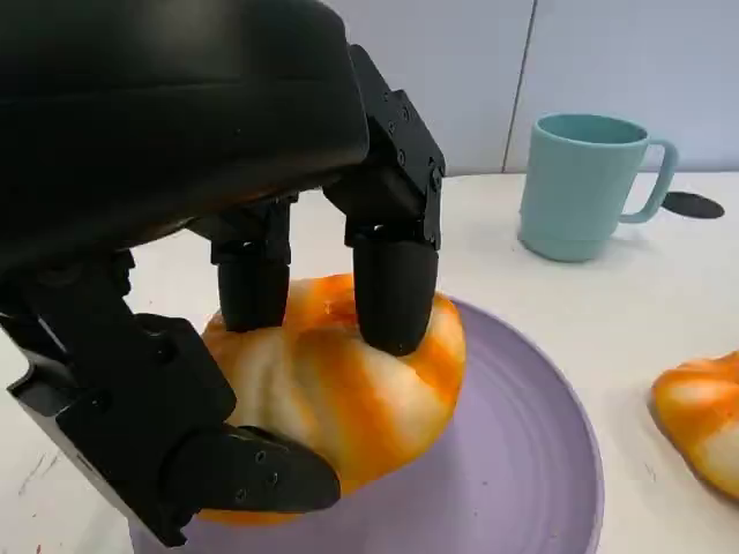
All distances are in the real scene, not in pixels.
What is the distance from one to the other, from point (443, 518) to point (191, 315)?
20.3 cm

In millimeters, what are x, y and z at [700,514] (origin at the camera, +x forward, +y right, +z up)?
(199, 144, -105)

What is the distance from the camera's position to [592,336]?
294 millimetres

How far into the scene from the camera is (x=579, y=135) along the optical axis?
14.07 inches

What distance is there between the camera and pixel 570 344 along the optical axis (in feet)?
0.94

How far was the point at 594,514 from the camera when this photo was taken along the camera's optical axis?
17.3cm

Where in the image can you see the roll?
[359, 399]

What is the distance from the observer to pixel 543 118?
0.34 meters

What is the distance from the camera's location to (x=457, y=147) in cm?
47.9

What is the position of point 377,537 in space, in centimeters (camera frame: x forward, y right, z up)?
(18.8, 0.1, -10.8)

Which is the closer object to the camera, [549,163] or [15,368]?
[15,368]

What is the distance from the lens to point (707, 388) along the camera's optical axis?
21.5cm

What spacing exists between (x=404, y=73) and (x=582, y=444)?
13.93 inches

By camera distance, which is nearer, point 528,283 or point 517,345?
point 517,345

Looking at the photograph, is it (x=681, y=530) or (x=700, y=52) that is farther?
(x=700, y=52)

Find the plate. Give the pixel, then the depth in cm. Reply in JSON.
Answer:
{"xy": [520, 461], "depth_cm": 21.3}

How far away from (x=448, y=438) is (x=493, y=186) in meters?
0.32

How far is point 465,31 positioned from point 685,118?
25.9 centimetres

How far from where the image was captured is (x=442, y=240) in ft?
1.28
